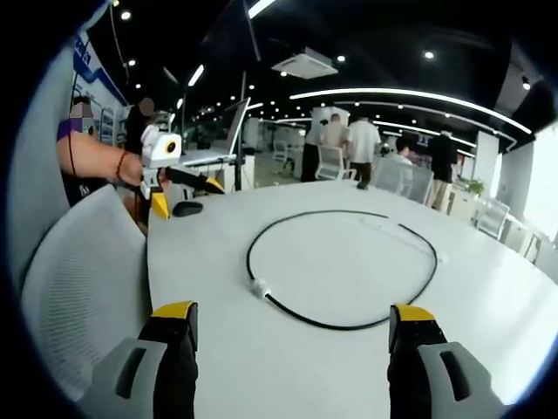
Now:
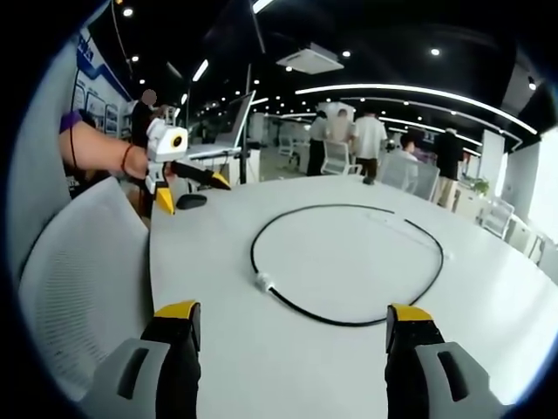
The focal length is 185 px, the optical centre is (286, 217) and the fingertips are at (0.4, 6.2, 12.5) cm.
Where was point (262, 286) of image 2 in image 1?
[259, 293]
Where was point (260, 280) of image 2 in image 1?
[256, 287]
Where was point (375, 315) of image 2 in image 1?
[369, 318]
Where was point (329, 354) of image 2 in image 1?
[325, 357]
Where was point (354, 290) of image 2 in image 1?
[348, 294]
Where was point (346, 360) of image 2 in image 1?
[342, 363]
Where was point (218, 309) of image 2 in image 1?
[216, 314]
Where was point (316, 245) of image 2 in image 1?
[310, 251]
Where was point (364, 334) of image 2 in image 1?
[360, 337]
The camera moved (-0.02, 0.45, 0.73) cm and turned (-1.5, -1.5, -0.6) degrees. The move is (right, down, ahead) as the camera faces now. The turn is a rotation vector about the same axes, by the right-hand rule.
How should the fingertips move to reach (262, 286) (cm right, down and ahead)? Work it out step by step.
In image 1: (259, 293)
Lens distortion: small
With the camera's turn undone = (259, 293) rotated by (1.5, 1.5, 0.6) degrees = (263, 287)
Shift in x = 263 - 262 = 1 px, too small to triangulate
Estimated depth ≈ 25.7 cm
Right of the camera ≈ -3.5 cm
Down from the camera ≈ 10.1 cm
Offset = (right, down, depth) - fingertips = (-3.5, 10.1, 25.7) - (0.4, 6.2, 12.5) = (-3.9, 3.9, 13.2) cm
Between the fingers? no
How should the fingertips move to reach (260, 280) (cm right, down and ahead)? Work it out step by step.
In image 1: (256, 287)
Lens distortion: small
With the camera's turn undone = (256, 287) rotated by (1.5, 1.5, 0.6) degrees = (261, 281)
Shift in x = 261 - 260 = 1 px, too small to triangulate
Estimated depth ≈ 26.4 cm
Right of the camera ≈ -4.0 cm
Down from the camera ≈ 9.4 cm
Offset = (right, down, depth) - fingertips = (-4.0, 9.4, 26.4) - (0.4, 6.2, 12.5) = (-4.4, 3.2, 13.9) cm
Between the fingers? no
